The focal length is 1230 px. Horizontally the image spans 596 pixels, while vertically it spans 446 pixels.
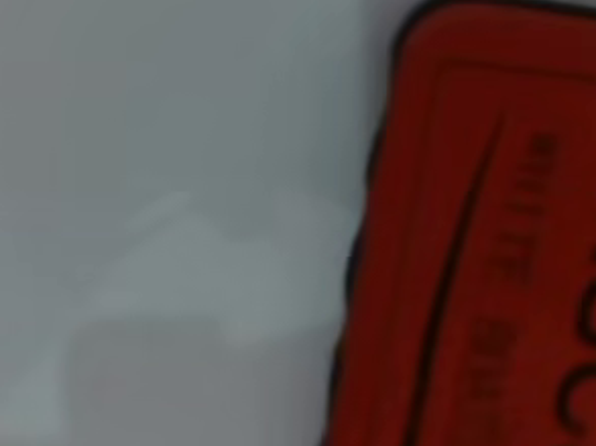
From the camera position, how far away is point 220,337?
19.4 cm

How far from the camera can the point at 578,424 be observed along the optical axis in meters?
0.176

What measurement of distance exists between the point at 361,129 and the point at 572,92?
0.112 feet

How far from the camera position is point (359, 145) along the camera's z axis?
7.25 inches

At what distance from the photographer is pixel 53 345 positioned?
197 mm

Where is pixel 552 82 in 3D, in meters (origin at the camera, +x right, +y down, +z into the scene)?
(0.034, -0.019, 0.163)

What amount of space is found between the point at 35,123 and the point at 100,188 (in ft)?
0.044

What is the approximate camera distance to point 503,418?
177mm

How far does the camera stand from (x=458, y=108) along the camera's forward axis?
0.165 metres

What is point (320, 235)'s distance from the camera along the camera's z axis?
0.189 meters

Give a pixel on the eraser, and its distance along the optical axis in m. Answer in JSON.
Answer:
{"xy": [550, 353], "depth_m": 0.173}

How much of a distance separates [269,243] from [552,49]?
0.053m

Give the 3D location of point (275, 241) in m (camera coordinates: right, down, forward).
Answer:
(-0.003, 0.003, 0.189)

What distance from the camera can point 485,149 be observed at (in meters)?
0.166

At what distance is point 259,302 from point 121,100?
0.121ft
